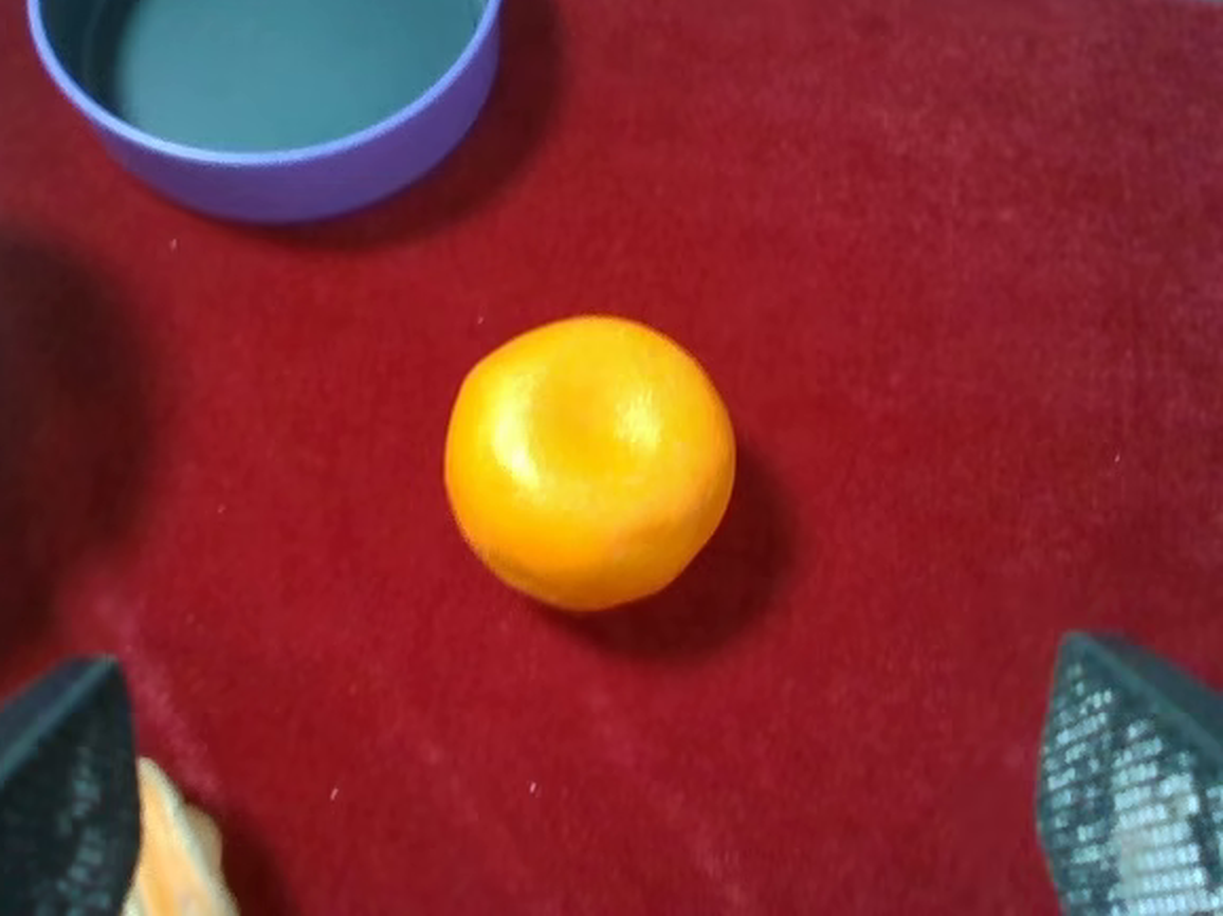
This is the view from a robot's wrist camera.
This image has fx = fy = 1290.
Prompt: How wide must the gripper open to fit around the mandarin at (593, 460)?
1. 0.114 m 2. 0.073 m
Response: 2. 0.073 m

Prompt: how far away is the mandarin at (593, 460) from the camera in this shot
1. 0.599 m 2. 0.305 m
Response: 2. 0.305 m

